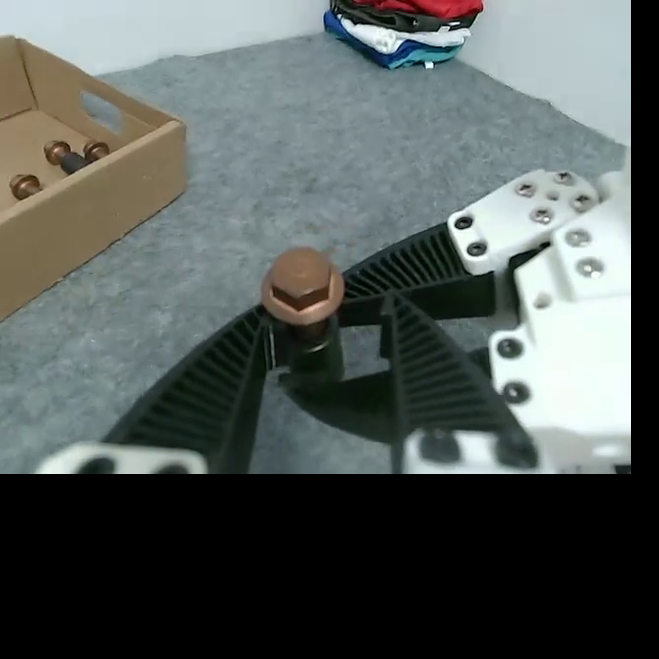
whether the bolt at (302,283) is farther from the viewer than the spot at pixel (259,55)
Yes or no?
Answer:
No
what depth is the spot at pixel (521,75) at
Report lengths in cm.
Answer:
67
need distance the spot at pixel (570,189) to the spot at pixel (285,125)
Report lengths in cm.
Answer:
37
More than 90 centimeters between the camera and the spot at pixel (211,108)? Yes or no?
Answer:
No
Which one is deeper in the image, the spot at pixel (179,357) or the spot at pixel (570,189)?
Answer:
spot at pixel (179,357)
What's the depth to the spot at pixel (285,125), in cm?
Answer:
47
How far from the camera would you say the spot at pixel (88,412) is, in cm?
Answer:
24
